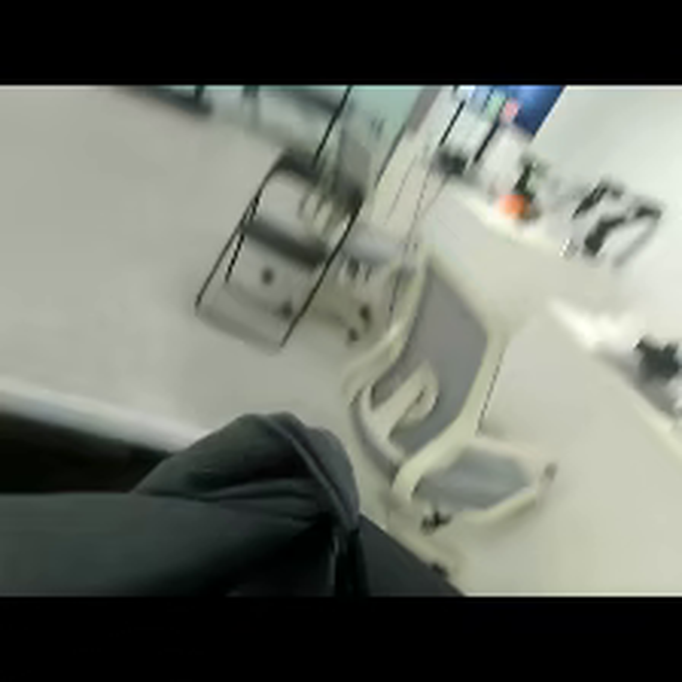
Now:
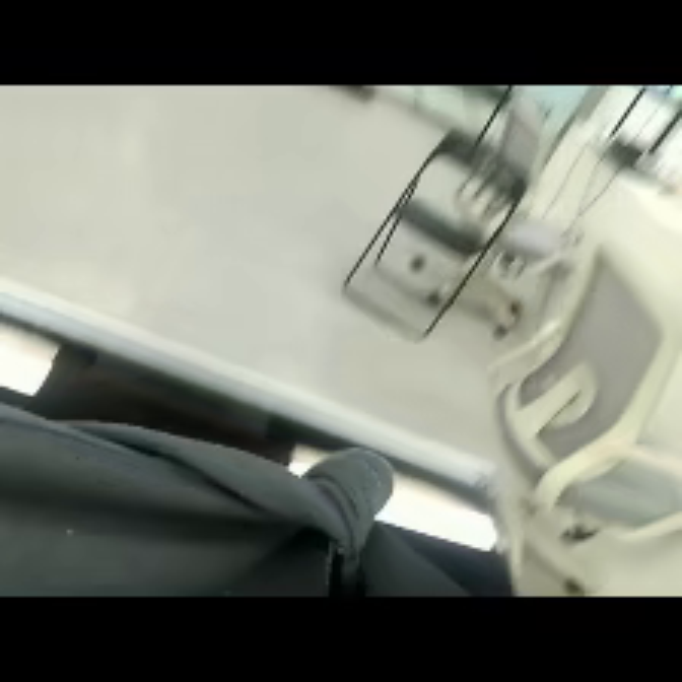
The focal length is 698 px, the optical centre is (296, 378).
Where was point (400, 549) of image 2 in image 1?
on the gripper
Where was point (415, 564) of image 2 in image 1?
on the gripper
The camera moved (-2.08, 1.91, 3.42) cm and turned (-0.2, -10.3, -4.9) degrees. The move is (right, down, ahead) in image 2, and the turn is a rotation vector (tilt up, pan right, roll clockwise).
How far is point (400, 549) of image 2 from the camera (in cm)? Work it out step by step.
In image 1: it moves with the camera, so can't triangulate
Depth by eye ≈ 13.8 cm
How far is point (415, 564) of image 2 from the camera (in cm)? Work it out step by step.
In image 1: it moves with the camera, so can't triangulate
Depth by eye ≈ 13.0 cm
